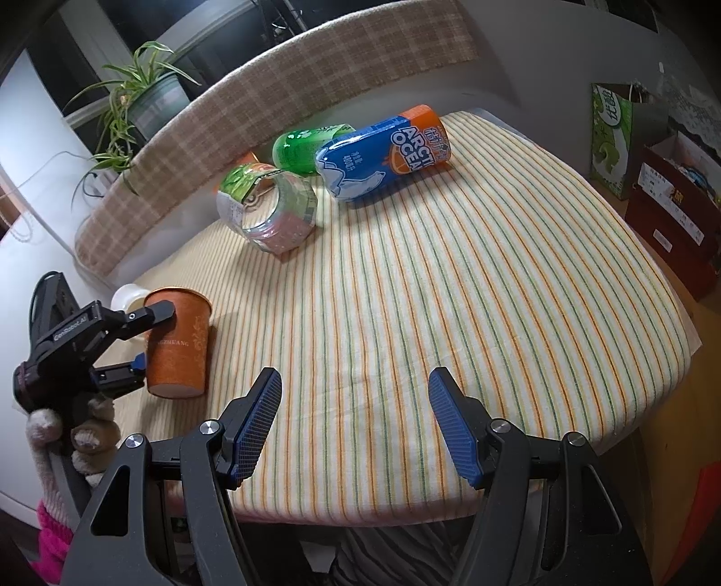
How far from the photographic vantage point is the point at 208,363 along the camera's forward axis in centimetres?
23.1

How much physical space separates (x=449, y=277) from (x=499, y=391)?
0.275 ft

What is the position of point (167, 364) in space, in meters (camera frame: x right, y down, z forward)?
(-0.149, 0.052, 0.181)

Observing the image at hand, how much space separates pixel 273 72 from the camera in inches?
11.23

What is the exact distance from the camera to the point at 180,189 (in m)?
0.41

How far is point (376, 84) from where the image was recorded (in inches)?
12.71

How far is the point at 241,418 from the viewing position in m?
0.08

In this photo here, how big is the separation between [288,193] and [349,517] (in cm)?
25.3

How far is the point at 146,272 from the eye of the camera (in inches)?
18.91

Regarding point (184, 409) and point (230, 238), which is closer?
point (184, 409)

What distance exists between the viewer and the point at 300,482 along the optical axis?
140 millimetres

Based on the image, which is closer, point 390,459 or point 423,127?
point 390,459

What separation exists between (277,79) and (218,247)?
0.26m

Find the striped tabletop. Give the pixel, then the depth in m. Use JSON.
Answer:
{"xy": [406, 271], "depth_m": 0.198}

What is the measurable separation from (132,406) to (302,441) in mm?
274

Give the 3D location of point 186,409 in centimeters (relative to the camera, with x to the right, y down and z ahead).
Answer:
(-15.7, 10.2, 21.0)

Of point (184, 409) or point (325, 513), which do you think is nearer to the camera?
point (325, 513)

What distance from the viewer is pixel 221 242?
14.29 inches
